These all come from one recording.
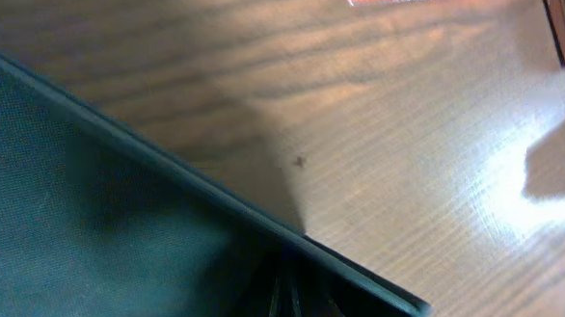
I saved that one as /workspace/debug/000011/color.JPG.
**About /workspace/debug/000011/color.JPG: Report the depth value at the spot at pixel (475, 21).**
0.189 meters

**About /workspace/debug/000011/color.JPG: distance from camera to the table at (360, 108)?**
0.162 meters

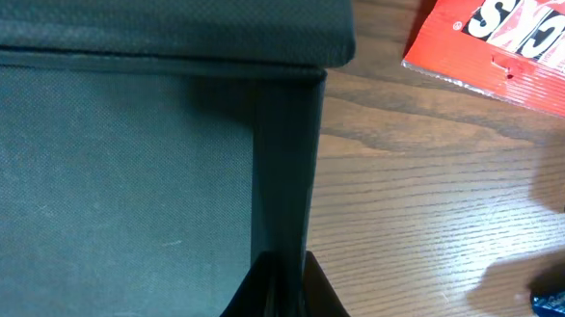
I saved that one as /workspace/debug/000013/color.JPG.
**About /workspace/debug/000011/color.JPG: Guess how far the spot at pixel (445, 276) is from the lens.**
0.177 meters

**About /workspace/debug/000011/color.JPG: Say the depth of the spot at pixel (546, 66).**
0.208 meters

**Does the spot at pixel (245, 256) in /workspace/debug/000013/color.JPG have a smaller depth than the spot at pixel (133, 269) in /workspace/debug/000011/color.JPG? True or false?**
False

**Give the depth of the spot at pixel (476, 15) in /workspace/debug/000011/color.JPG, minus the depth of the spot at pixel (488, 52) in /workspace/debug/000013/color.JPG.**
0.041 meters

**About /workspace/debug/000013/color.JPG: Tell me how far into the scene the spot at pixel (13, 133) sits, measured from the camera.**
0.113 meters

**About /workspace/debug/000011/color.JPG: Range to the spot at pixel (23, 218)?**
0.118 meters

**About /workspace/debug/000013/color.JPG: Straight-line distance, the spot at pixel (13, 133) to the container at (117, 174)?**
0.038 meters

